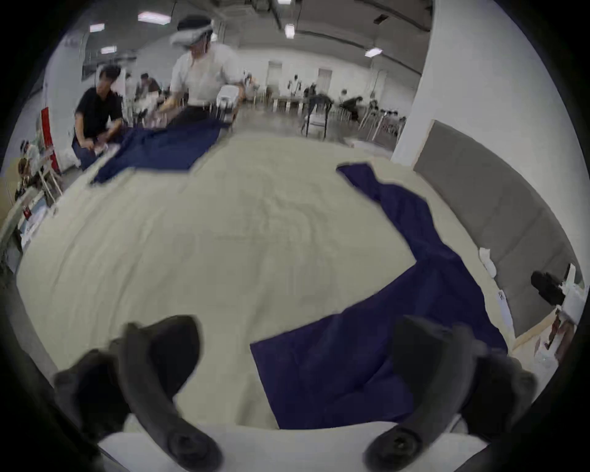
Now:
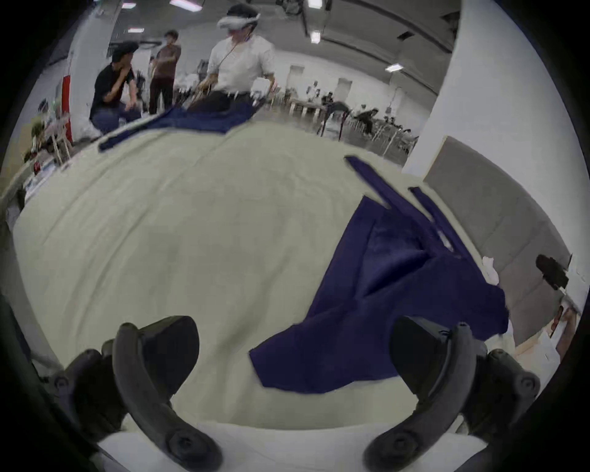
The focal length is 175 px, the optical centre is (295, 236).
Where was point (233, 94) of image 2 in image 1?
[208, 104]
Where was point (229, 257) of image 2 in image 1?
[211, 307]
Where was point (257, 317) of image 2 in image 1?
[242, 361]
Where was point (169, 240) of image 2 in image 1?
[157, 295]
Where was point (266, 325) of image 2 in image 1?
[250, 367]
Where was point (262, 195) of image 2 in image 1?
[238, 229]
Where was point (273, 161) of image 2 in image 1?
[249, 183]
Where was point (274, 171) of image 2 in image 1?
[250, 196]
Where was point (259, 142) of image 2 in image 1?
[235, 160]
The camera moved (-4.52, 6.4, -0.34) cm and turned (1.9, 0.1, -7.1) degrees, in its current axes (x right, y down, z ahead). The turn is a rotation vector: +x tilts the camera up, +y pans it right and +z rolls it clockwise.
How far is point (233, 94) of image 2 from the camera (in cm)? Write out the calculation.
Match in image 1: (208, 104)
Lens distortion: too large to triangulate
Depth by eye ≈ 90.7 cm
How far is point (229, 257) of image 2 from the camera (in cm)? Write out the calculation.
Match in image 1: (211, 307)
Lens distortion: too large to triangulate
Depth by eye ≈ 21.7 cm
